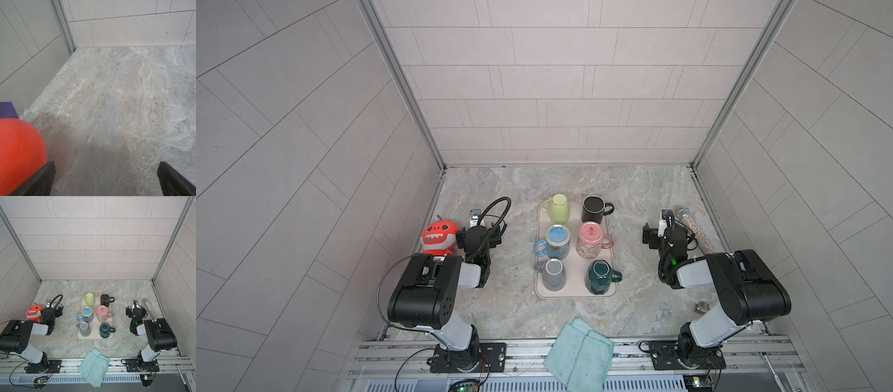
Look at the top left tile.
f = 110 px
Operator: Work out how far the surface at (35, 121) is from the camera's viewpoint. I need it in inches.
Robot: 9.0 in
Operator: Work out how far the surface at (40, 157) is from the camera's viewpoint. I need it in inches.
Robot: 4.5 in
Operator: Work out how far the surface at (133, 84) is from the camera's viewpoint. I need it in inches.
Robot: 9.5 in
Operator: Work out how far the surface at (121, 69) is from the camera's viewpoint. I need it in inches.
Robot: 11.2 in
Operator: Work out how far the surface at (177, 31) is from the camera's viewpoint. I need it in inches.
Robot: 12.9 in
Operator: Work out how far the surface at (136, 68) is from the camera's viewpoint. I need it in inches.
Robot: 10.8 in
